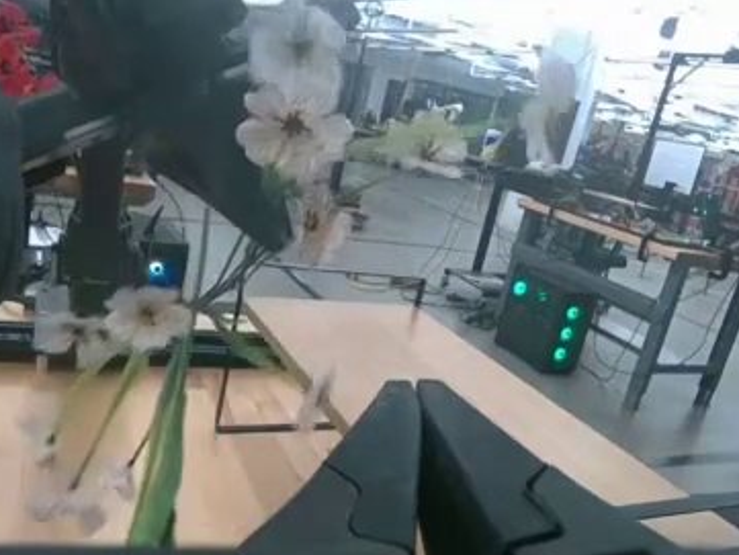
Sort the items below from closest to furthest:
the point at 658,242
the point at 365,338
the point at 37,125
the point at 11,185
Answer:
1. the point at 11,185
2. the point at 37,125
3. the point at 365,338
4. the point at 658,242

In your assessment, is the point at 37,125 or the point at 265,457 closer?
the point at 37,125

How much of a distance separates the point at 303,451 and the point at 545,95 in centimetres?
450.0

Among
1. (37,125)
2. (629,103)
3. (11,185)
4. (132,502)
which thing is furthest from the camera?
(629,103)

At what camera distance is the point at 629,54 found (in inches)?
177.80

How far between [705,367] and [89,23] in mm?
4063

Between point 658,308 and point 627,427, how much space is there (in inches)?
27.00

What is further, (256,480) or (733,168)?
(733,168)

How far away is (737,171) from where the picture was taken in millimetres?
3970

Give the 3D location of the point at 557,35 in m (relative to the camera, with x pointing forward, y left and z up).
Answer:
(4.648, -1.288, 1.655)

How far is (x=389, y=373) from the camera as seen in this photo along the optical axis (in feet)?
1.748

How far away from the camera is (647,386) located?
12.388 ft

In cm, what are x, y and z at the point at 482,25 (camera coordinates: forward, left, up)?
(477.4, -79.1, 177.7)

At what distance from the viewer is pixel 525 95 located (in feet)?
15.725

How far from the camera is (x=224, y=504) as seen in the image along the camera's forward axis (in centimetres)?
55.8

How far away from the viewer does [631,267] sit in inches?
153.47

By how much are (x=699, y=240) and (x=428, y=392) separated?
4.024 metres

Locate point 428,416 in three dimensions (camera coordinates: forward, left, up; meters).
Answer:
(0.089, -0.008, -0.019)

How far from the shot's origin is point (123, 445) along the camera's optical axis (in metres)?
0.607

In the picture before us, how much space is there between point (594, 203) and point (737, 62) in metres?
1.358

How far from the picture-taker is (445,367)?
57.0 centimetres

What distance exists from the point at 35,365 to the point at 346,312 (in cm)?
35.6

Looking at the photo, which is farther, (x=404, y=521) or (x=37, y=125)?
(x=37, y=125)
